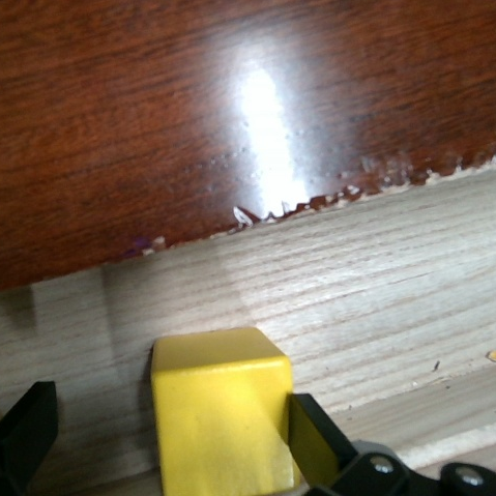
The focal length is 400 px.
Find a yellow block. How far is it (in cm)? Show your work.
Pixel: (221, 384)
Opposite edges: (156, 421), (287, 408)
Apparent size = sqrt((287 - 156)**2 + (421 - 408)**2) = 132 px
True size ~ 4.7 cm
Depth = focal length * true size / apparent size = 400 * 4.7 / 132 = 14.2 cm
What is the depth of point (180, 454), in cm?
14.2
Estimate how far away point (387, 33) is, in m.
0.100
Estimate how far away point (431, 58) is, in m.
0.101
